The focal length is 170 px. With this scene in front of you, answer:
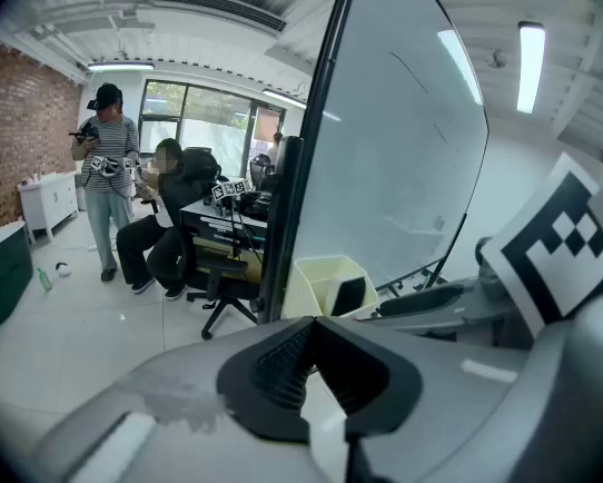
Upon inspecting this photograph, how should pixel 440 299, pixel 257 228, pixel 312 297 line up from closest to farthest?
1. pixel 440 299
2. pixel 312 297
3. pixel 257 228

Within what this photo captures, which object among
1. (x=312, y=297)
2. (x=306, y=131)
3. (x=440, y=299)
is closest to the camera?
(x=440, y=299)

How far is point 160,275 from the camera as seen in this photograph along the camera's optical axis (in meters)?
0.954

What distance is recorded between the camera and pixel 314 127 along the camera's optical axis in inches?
6.87

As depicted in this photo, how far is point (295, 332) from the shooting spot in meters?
0.085

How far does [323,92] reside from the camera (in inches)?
6.14

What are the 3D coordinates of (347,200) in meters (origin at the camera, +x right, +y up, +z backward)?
(0.073, 0.064, -0.255)

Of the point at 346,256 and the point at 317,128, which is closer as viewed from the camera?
the point at 317,128

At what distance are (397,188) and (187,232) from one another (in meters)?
0.990

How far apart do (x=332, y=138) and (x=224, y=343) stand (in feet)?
0.756

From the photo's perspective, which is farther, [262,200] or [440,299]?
[262,200]

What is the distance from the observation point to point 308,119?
0.170 meters

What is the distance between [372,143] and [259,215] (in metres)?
0.750

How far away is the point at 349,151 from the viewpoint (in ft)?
0.699

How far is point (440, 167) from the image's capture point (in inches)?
13.90

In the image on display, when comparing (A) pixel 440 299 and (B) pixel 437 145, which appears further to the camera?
(B) pixel 437 145

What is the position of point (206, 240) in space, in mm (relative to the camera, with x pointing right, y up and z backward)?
(-528, -3, -866)

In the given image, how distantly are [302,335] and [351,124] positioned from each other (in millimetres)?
244

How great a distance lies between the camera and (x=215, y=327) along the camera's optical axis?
43.14 inches

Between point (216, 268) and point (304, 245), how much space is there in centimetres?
65.1

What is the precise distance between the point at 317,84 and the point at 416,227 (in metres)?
0.441

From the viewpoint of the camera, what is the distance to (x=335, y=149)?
0.202 metres

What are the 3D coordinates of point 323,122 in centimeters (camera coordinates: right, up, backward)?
(2.6, 14.5, -17.6)
